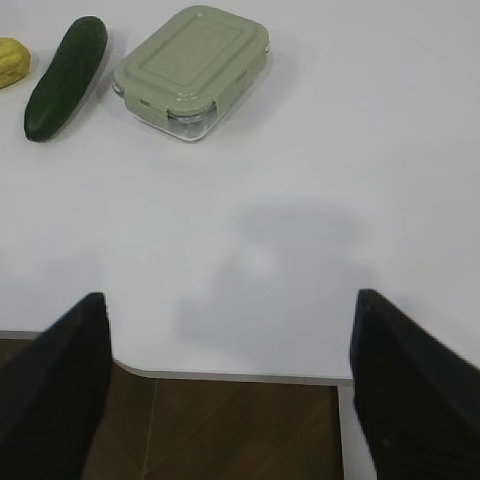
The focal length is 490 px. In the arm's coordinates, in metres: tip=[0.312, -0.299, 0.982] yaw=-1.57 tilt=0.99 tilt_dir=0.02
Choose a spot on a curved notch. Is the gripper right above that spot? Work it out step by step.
Curved notch: pixel (142, 373)
Where the gripper would land: (235, 451)
Offset right in the picture ≈ -0.064 m
Offset up in the picture ≈ 0.053 m
Picture right, in the arm's axes = (cos(yaw), sin(yaw)) = (cos(-1.57), sin(-1.57)) = (0.001, -1.000)
Picture up, in the arm's axes = (-sin(yaw), cos(yaw)) = (1.000, 0.001)
Move = offset right × picture right + offset up × picture up = -0.064 × (0.001, -1.000) + 0.053 × (1.000, 0.001) = (0.053, 0.064) m
New position = tip + move = (0.312, -0.299) + (0.053, 0.064) = (0.365, -0.235) m
Length of the move = √(0.053² + 0.064²) = 0.083 m
Lined up (within 0.02 m)? 0.083 ≥ 0.02, so no
